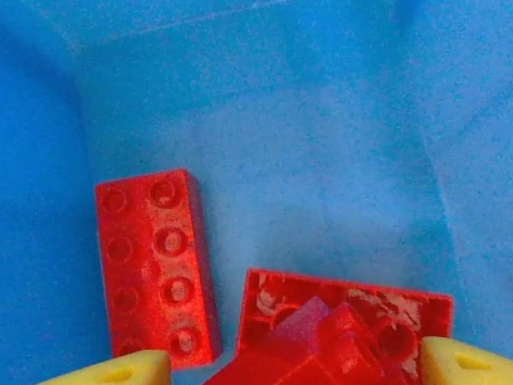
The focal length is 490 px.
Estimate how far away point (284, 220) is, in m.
0.179
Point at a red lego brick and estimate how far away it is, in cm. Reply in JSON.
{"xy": [161, 306], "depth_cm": 15.8}
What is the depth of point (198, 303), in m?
0.158
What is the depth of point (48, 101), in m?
0.165
